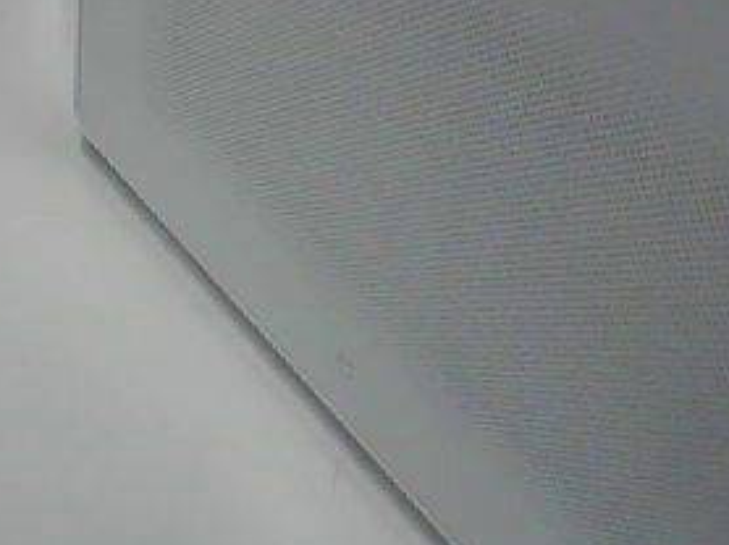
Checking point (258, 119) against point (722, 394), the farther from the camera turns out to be point (258, 119).
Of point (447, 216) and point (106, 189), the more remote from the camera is point (106, 189).
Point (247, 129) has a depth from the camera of 40 cm.
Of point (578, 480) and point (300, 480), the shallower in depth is point (578, 480).
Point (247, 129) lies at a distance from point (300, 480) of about 12 cm.
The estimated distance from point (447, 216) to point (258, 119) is 9 cm.
